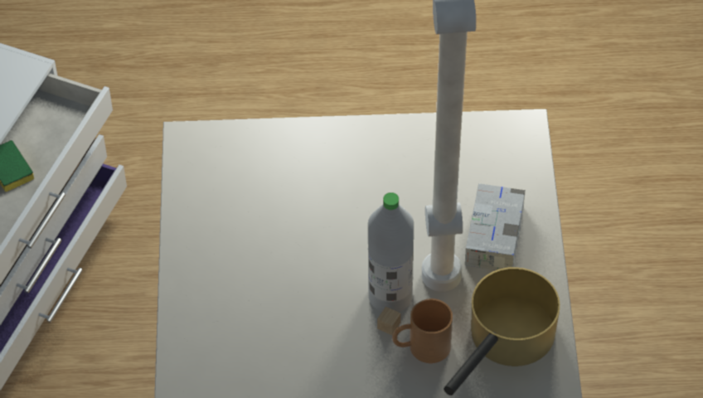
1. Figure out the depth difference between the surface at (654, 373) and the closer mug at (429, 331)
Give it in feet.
2.7 feet
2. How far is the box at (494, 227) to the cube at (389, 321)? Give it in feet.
1.0 feet
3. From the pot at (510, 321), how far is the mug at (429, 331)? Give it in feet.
0.5 feet
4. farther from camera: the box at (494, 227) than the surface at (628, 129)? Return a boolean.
false
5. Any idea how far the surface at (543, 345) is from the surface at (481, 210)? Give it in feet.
1.1 feet
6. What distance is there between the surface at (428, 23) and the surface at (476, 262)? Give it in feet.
5.1 feet
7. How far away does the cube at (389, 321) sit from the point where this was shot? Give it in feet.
12.7 feet
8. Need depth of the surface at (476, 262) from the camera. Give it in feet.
13.0 feet
